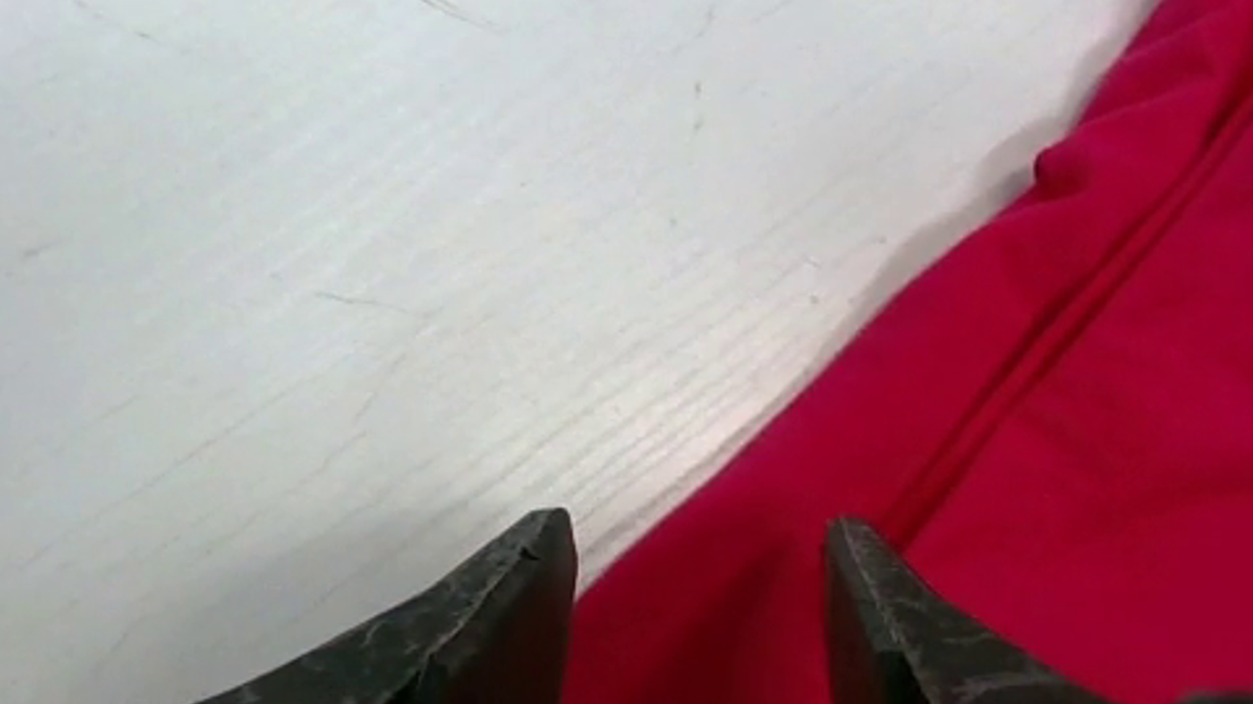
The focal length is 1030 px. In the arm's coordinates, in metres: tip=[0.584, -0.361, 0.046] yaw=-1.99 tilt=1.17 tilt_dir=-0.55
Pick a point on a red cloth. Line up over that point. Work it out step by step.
Red cloth: pixel (1160, 425)
Where the gripper would land: (675, 550)
Gap right in the image ~ 0.088 m
Gap up in the image ~ 0.025 m
Image right, in the arm's axes = (cos(yaw), sin(yaw)) = (cos(-1.99), sin(-1.99)) = (-0.407, -0.913)
Image up, in the arm's axes = (-sin(yaw), cos(yaw)) = (0.913, -0.407)
Move = gap right * image right + gap up * image up = 0.088 * (-0.407, -0.913) + 0.025 * (0.913, -0.407) = (-0.013, -0.091) m
Target = tip + move = (0.584, -0.361) + (-0.013, -0.091) = (0.571, -0.452) m
Length of the move = sqrt((-0.013)**2 + (-0.091)**2) = 0.092 m
Lined up before the move (within 0.02 m)? 0.092 >= 0.02, so no
